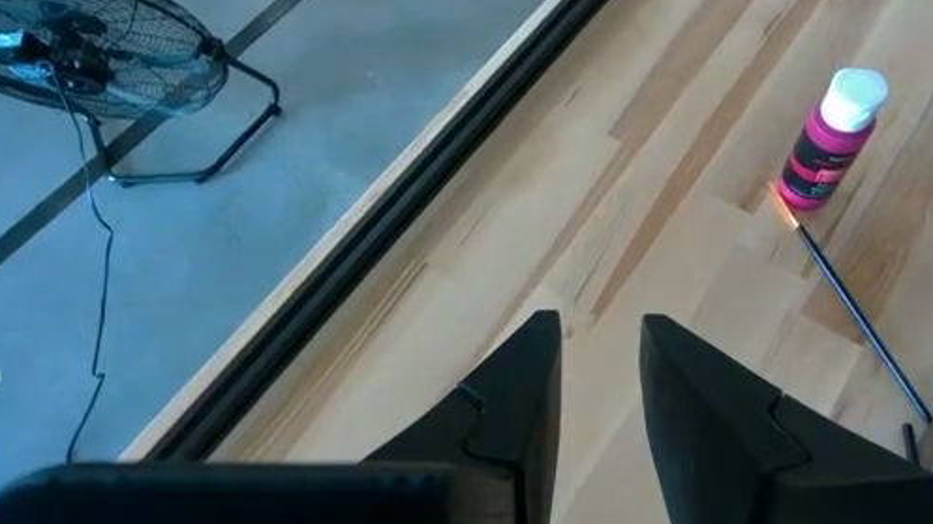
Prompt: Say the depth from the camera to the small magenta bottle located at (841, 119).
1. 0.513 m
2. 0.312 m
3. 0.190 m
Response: 2

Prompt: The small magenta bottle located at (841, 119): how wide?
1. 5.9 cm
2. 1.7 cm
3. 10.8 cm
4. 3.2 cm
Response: 4

